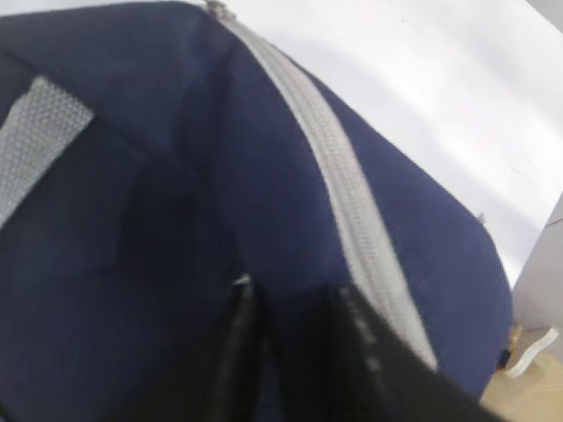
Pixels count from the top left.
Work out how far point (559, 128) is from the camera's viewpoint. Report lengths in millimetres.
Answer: Maybe 511 millimetres.
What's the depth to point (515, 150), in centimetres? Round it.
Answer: Maybe 47 centimetres.
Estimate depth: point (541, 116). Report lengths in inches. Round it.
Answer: 20 inches, roughly.
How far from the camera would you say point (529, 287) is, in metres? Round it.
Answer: It's roughly 1.08 metres from the lens.
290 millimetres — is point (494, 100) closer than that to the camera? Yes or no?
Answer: no
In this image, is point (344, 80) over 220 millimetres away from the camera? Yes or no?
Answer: yes
